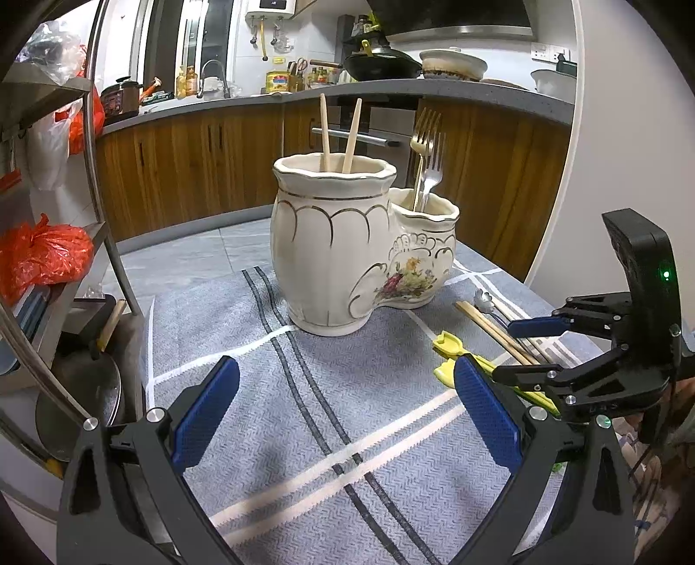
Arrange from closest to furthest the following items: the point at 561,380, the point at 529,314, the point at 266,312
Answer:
the point at 561,380 < the point at 266,312 < the point at 529,314

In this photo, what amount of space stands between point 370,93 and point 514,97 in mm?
464

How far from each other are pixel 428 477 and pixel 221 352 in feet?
0.572

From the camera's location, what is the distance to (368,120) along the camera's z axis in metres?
0.732

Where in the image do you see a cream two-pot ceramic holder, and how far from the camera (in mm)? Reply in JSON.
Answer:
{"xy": [348, 252], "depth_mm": 165}

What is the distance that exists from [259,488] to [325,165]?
230mm

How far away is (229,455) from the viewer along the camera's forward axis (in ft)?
0.418

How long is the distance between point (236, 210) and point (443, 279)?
5.031 feet

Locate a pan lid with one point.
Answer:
(83, 391)

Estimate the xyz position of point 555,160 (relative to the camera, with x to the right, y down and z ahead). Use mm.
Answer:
(373, -221, 320)

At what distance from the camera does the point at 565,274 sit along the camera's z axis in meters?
0.293

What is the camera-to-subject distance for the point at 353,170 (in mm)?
200

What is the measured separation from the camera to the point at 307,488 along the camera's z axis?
118 millimetres

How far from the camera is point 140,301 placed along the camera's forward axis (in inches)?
36.65

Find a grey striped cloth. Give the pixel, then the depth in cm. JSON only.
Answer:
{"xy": [304, 391], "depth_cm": 17.4}

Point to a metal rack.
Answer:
(67,295)

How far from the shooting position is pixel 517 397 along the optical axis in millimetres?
74

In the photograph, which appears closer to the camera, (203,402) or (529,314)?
(203,402)

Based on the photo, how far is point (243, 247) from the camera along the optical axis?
1341 mm

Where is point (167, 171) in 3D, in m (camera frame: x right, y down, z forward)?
(-0.961, -0.619, 1.129)

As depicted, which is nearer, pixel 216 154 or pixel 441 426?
pixel 441 426
